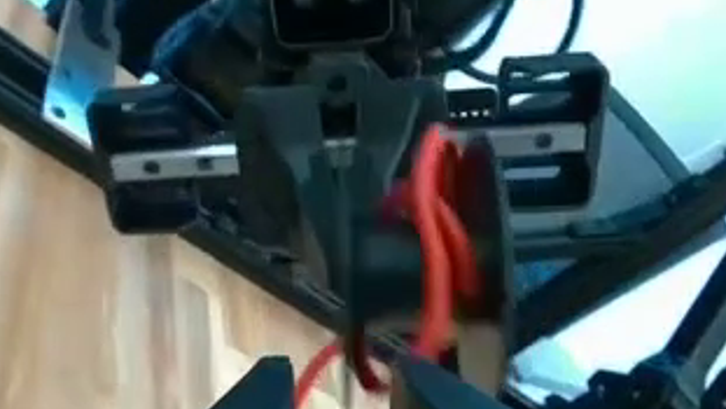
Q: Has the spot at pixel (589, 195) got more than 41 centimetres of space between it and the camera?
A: Nope
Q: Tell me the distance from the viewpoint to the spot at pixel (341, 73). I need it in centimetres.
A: I'd estimate 26.3 centimetres.
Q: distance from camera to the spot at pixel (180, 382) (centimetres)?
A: Maybe 43.6 centimetres.
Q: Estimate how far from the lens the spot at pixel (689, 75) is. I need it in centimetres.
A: Around 304.4 centimetres.
